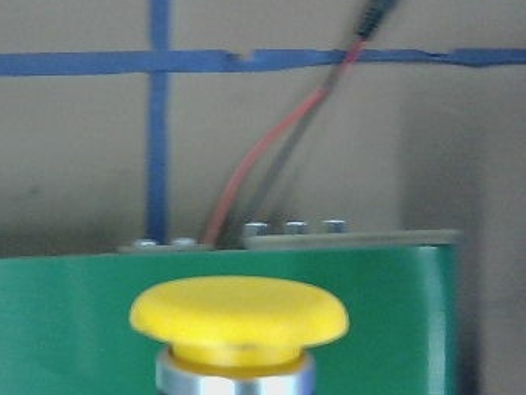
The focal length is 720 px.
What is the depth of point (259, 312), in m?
0.141
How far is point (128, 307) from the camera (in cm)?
28.4
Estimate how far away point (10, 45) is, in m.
0.346
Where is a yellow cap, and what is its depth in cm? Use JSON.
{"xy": [235, 323], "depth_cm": 13.8}
